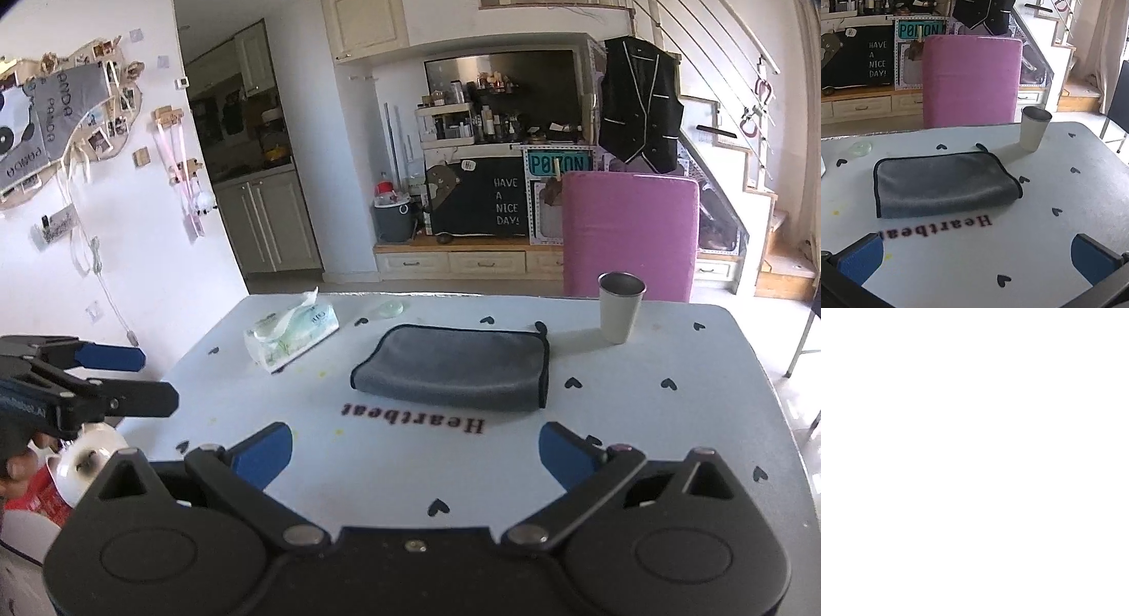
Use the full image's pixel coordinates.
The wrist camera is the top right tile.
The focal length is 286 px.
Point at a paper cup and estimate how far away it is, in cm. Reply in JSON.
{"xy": [1033, 130], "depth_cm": 72.7}
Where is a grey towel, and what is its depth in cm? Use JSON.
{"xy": [944, 185], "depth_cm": 60.7}
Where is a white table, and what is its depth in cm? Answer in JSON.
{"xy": [1073, 197], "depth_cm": 64.4}
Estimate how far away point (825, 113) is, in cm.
203.6
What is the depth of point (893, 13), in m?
1.877
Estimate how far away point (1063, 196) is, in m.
0.639
